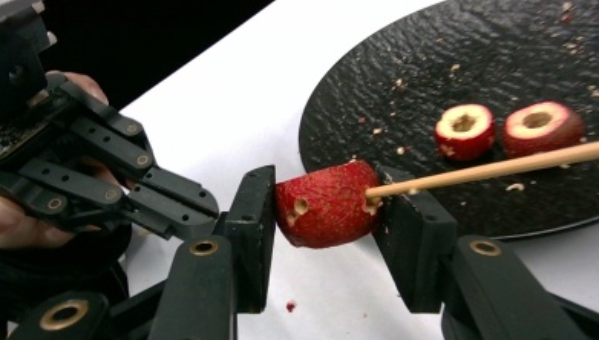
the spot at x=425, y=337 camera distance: 5.5 inches
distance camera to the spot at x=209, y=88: 16.9 inches
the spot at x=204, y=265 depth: 2.4 inches
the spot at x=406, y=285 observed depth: 3.2 inches
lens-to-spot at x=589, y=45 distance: 7.2 inches
